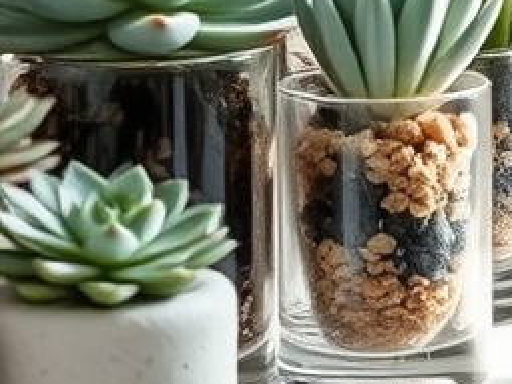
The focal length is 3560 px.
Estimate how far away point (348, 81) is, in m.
1.24
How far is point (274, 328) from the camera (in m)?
1.26
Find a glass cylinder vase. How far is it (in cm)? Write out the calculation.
Position in the image: (189, 147)
Edge pixels: (115, 53), (272, 378)
Size in the image = sqrt((272 - 115)^2 + (378 - 53)^2) = 361 px
Real size ≈ 12.4 cm
Distance = focal length * real size / size in the image = 3560 * 12.4 / 361 = 122.3 cm
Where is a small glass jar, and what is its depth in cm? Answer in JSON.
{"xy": [382, 244], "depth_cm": 123.5}
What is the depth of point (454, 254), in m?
1.24
